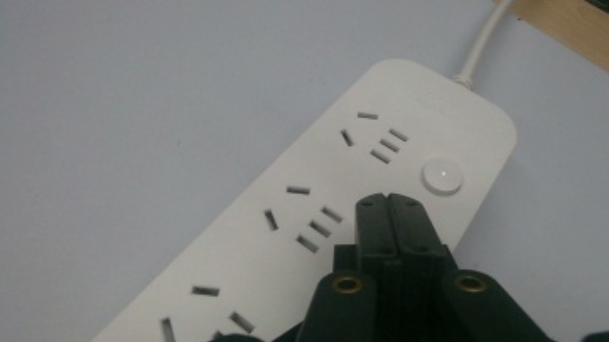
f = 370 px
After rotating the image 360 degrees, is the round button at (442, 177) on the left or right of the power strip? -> right
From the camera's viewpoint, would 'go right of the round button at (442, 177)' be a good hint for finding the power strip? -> no
